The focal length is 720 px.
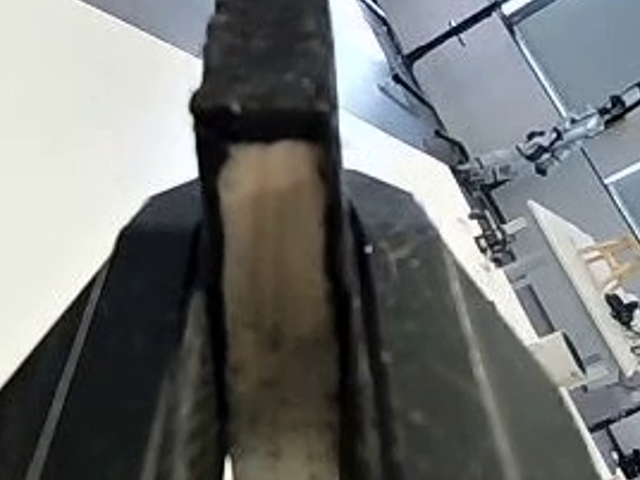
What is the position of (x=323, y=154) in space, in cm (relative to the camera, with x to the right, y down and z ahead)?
(0.0, -0.8, 6.6)

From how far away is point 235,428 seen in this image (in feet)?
0.266

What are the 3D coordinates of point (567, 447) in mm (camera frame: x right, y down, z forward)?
(22, 18, 67)

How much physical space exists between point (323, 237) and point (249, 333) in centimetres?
1.3

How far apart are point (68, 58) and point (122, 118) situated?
2.44 inches

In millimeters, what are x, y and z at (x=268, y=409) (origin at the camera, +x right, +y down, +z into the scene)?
(-6, 18, 80)

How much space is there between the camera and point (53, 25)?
21.05 inches

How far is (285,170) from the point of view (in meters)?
0.066

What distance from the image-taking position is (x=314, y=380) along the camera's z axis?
0.078 m

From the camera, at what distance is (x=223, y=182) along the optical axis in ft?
0.219

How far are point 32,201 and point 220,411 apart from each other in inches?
15.72

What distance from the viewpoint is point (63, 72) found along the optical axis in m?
0.520

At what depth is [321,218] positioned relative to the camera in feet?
0.225

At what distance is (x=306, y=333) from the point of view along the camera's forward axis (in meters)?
0.075

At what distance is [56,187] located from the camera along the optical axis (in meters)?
0.465
